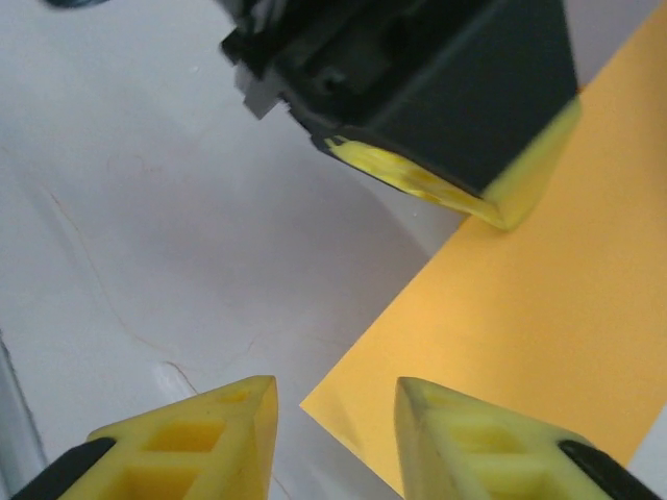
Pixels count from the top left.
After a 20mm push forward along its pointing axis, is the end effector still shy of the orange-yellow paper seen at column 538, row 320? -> Yes
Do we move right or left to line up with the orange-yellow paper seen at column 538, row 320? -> Right
